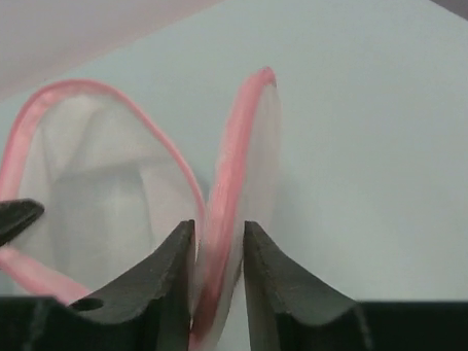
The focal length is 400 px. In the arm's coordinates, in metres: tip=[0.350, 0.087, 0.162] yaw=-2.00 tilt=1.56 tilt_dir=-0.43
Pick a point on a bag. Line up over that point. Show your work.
Bag: pixel (106, 222)
Spot straight below the gripper: (214, 230)
Error right in the image: about -0.131 m
Error up in the image: about 0.107 m
Image right, in the arm's axes = (cos(yaw), sin(yaw)) = (cos(-2.00), sin(-2.00)) = (-0.416, -0.909)
Image up, in the arm's axes = (-sin(yaw), cos(yaw)) = (0.909, -0.416)
Move = error right * image right + error up * image up = -0.131 * (-0.416, -0.909) + 0.107 * (0.909, -0.416) = (0.152, 0.075) m
Target = tip + move = (0.350, 0.087) + (0.152, 0.075) = (0.502, 0.162) m
Length of the move = sqrt(0.152^2 + 0.075^2) = 0.169 m
Lined up before the move (within 0.02 m)? 0.169 >= 0.02, so no
